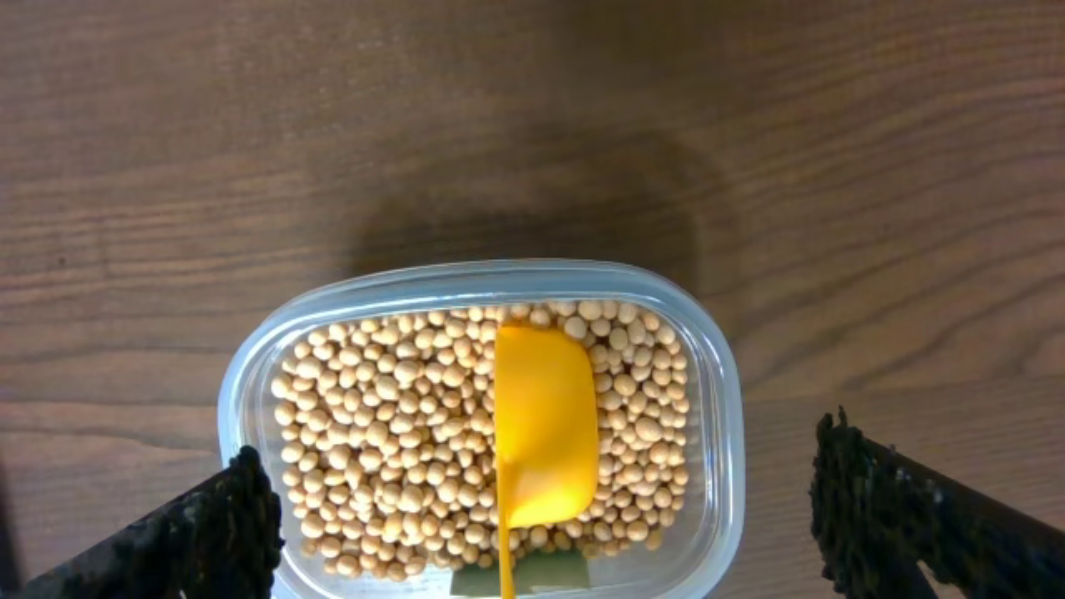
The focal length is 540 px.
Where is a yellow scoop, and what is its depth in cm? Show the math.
Pixel: (544, 421)
Edge pixels: (495, 460), (598, 460)
Apparent size = 598 - 495 = 103 px
Real size ≈ 3.3 cm
Depth = focal length * real size / apparent size = 540 * 3.3 / 103 = 17.3 cm
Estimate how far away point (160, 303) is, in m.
0.235
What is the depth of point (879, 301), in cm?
22.9
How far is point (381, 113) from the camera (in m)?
0.222
